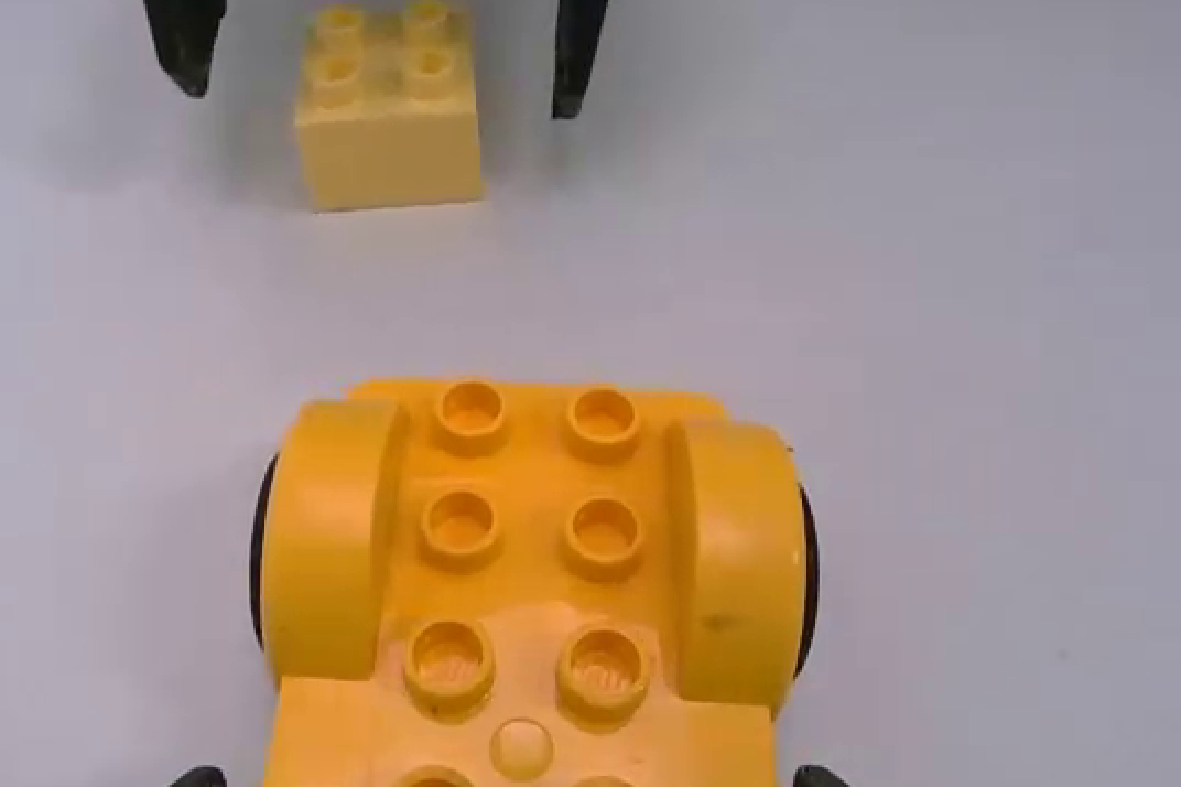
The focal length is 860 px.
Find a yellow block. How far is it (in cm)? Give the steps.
Position in the image: (384, 106)
Endpoints: (378, 17), (391, 204)
Apparent span = sqrt((391 - 378)^2 + (204 - 17)^2) = 187 px
Physical span: about 3.4 cm
Depth = focal length * physical span / apparent span = 860 * 3.4 / 187 = 15.6 cm
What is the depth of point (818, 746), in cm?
10.9
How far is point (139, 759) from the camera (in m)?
0.111
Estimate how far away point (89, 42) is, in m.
0.201
